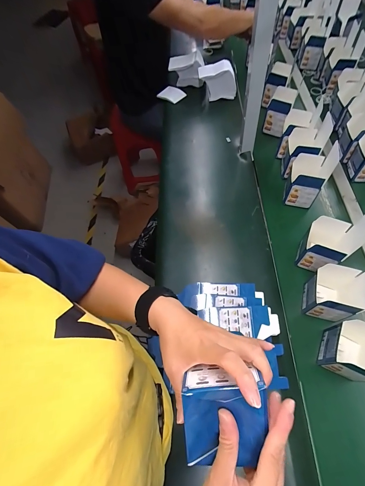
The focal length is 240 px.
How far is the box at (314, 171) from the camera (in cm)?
67.4
